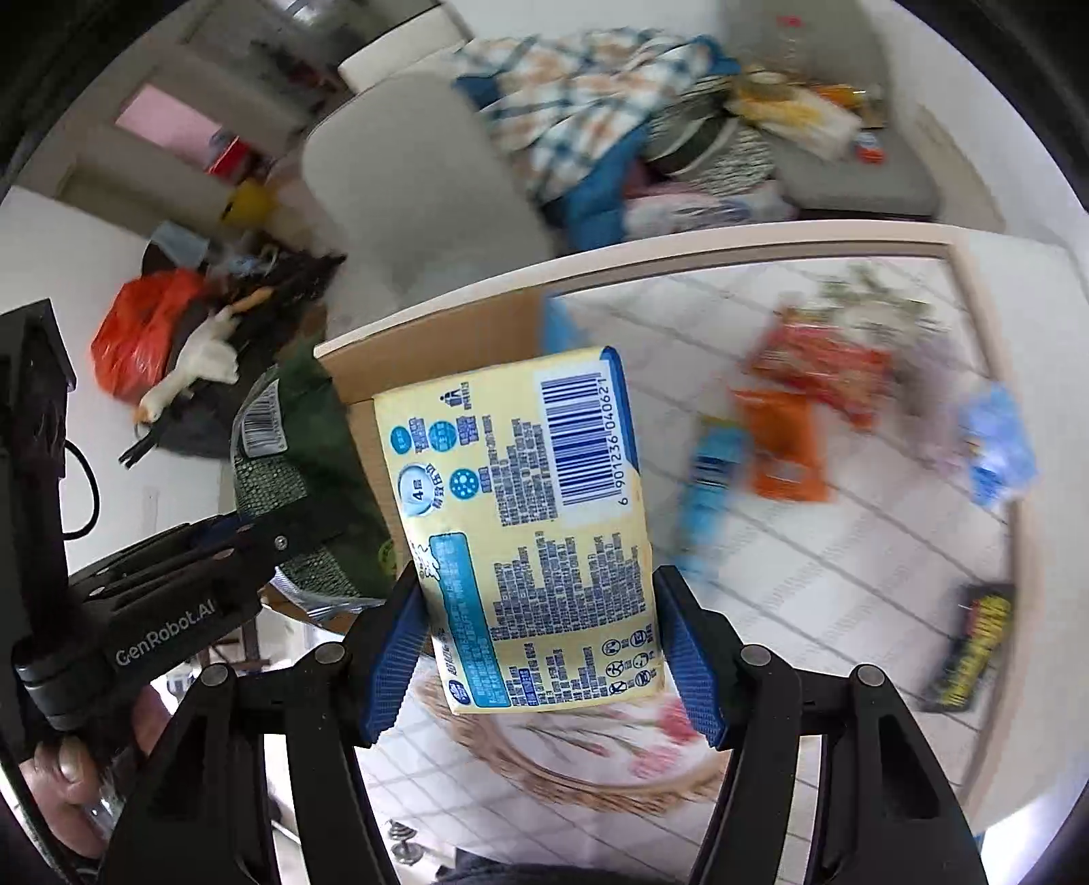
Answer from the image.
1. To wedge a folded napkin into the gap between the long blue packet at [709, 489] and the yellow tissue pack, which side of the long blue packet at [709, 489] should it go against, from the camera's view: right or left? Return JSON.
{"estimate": "left"}
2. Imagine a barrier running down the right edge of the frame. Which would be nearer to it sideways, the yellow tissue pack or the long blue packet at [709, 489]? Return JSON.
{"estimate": "the long blue packet"}
